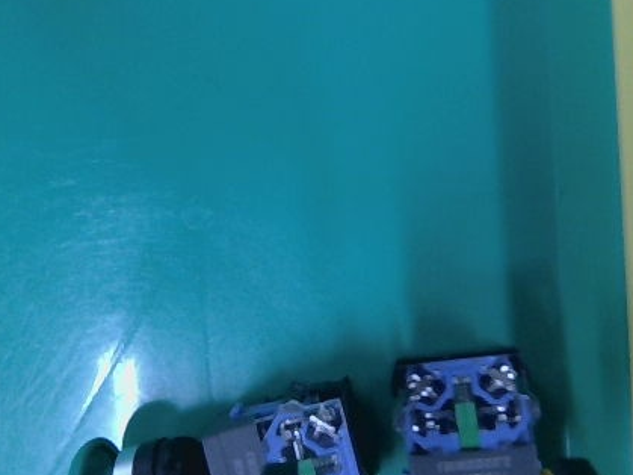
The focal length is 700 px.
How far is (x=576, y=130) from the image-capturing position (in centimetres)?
18.4

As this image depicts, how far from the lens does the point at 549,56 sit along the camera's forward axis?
0.193 meters

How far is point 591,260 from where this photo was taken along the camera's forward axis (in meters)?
0.183

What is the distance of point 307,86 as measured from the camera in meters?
0.203

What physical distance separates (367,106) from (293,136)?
2.3cm

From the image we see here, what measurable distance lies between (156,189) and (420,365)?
93 millimetres

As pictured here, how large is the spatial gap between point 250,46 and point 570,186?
3.91 inches

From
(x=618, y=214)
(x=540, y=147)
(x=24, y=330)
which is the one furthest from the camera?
(x=24, y=330)

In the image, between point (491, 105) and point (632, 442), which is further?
point (491, 105)

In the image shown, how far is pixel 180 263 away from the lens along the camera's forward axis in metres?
0.211

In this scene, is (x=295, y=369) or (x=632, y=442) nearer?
(x=632, y=442)

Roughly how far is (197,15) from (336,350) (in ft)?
0.344

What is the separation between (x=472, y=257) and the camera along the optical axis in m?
0.200

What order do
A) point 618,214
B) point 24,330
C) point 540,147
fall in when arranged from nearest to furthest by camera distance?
point 618,214 < point 540,147 < point 24,330

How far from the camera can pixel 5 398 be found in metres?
0.221

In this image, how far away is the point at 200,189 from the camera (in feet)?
0.687

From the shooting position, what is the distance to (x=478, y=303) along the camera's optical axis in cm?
20.0

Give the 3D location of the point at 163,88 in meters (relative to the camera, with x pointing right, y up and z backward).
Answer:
(-0.044, 0.043, -0.209)

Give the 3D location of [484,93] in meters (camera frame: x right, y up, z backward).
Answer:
(0.048, 0.041, -0.197)

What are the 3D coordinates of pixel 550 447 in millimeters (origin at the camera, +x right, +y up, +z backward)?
(68, -61, -199)

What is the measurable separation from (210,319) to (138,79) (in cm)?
7.3

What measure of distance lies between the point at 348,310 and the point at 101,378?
0.077m

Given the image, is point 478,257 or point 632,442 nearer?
point 632,442
